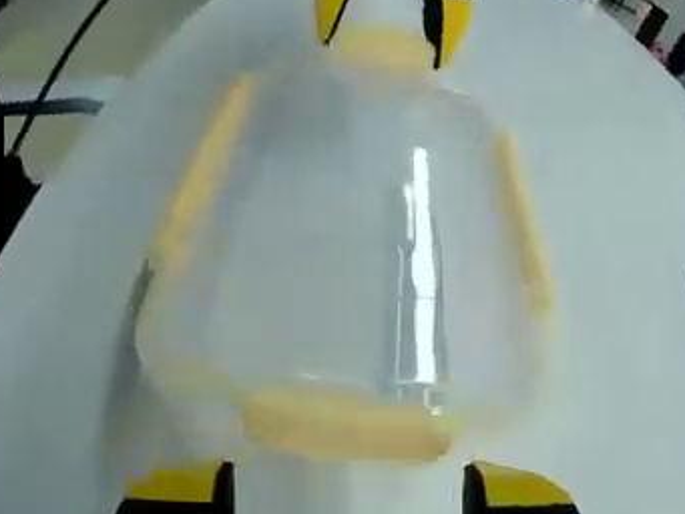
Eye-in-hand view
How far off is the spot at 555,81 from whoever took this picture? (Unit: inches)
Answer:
Approximately 20.6 inches
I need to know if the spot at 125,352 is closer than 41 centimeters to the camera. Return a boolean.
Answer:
True
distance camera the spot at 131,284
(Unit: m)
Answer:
Approximately 0.206 meters
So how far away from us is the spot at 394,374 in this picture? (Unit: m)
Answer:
Approximately 0.207 meters
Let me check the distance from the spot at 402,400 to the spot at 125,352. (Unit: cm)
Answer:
Approximately 13.9 centimeters
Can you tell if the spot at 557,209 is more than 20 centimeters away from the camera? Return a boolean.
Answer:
True
